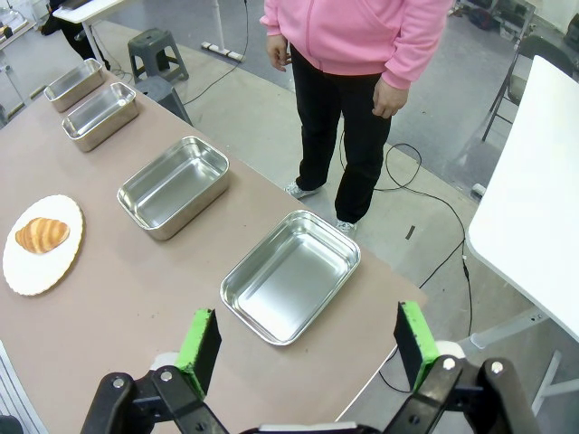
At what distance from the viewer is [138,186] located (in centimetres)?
54.3

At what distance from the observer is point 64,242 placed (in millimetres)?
508

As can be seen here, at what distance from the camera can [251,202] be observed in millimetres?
559

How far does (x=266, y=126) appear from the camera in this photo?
195.4 centimetres

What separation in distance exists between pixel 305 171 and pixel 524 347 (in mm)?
1372

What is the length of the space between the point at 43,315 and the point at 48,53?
3.947 meters

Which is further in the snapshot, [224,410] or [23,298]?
[23,298]

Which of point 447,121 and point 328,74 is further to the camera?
point 447,121

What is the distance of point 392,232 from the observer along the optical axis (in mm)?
1540

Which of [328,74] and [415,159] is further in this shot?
[415,159]

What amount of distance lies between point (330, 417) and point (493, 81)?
2927 millimetres

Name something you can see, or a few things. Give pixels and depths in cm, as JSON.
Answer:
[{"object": "bread", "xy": [42, 233], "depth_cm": 48.6}]

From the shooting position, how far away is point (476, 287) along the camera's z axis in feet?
4.506

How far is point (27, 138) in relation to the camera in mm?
688

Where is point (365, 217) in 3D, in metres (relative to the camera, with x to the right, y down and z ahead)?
(0.371, -0.031, 1.582)

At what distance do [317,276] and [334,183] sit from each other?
1243 millimetres

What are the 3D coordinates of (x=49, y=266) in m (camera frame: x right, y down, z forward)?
(-0.446, 0.079, 0.485)

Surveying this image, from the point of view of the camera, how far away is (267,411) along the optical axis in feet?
1.271
